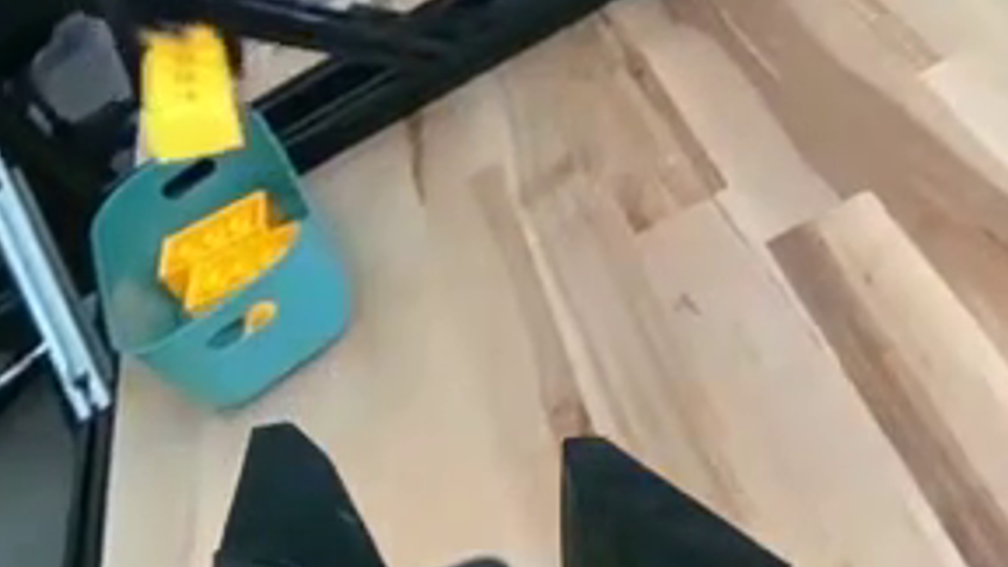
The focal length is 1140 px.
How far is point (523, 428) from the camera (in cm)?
43.6
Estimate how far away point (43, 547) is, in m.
1.927
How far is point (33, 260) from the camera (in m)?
0.596
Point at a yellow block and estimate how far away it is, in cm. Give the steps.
Position in the image: (187, 96)
Endpoints: (175, 34), (196, 155)
Span in the image = sqrt((196 - 175)^2 + (155 - 34)^2) = 123 px
Actual span ≈ 4.7 cm
Depth = focal length * actual span / span in the image = 1140 * 4.7 / 123 = 43.6 cm
